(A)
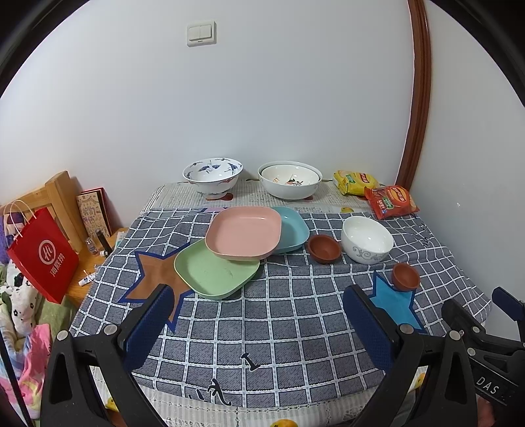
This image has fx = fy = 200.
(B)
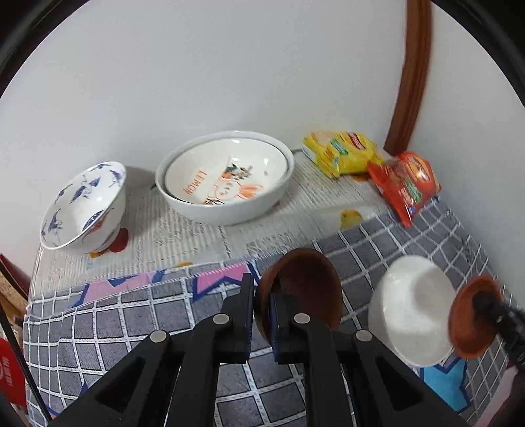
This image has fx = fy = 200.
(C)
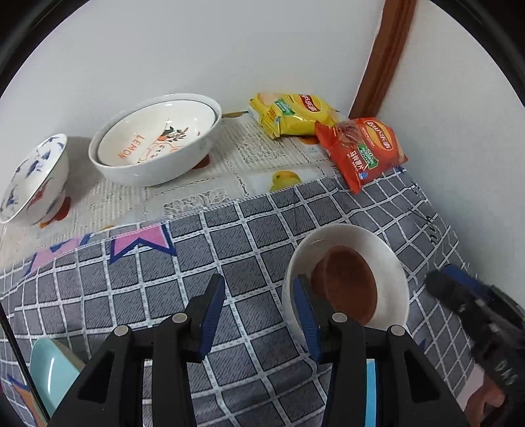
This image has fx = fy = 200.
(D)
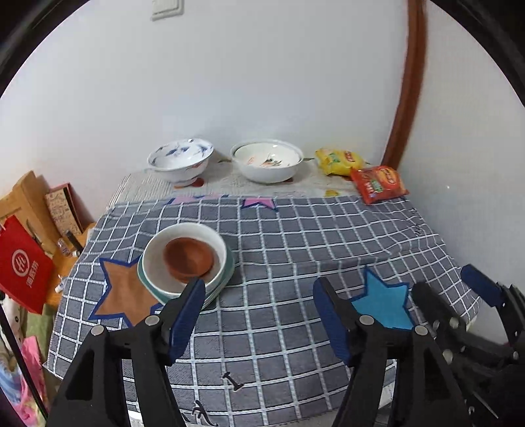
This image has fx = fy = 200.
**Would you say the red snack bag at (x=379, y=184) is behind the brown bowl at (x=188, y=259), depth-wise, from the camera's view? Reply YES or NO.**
YES

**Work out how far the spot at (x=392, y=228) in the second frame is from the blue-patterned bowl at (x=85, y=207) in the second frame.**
526 mm

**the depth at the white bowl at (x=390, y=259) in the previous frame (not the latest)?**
164 mm

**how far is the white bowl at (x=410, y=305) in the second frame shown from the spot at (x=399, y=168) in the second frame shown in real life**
229 mm

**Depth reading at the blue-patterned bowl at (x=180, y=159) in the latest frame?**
544 mm

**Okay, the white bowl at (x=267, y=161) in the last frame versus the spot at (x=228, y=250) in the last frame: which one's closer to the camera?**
The spot at (x=228, y=250) in the last frame

